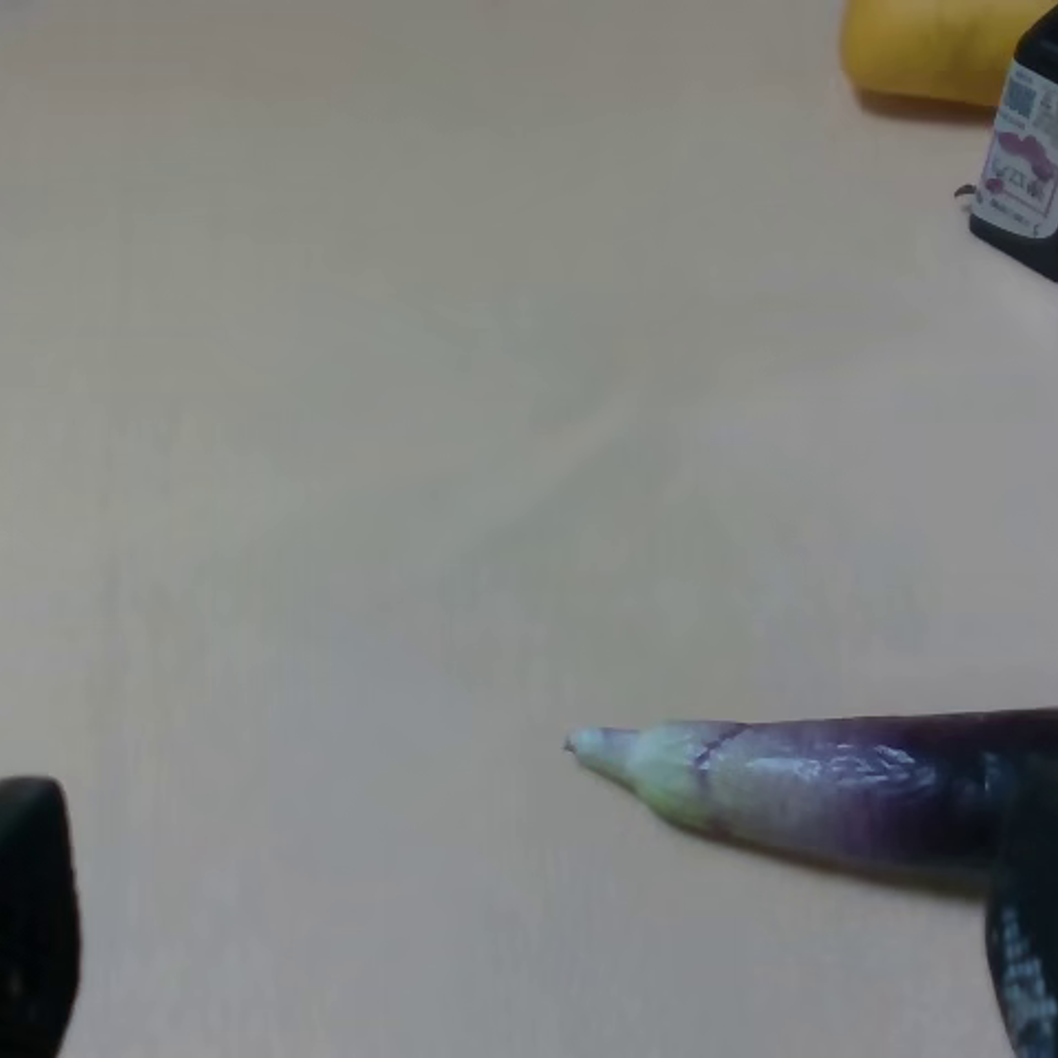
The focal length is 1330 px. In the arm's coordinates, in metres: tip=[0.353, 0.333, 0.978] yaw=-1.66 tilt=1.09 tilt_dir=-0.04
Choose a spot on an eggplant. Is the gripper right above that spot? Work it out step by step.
Eggplant: at (825, 790)
Going straight down, the gripper lands: below the image
Error right in the image ≈ 0.058 m
Error up in the image ≈ 0.089 m
Image right, in the arm's axes = (cos(yaw), sin(yaw)) = (cos(-1.66), sin(-1.66)) = (-0.089, -0.996)
Image up, in the arm's axes = (-sin(yaw), cos(yaw)) = (0.996, -0.089)
Move = error right × image right + error up × image up = 0.058 × (-0.089, -0.996) + 0.089 × (0.996, -0.089) = (0.083, -0.066) m
Target = tip + move = (0.353, 0.333) + (0.083, -0.066) = (0.436, 0.267) m
Length of the move = √(0.083² + (-0.066)²) = 0.106 m
Lined up (within 0.02 m)? 0.106 ≥ 0.02, so no
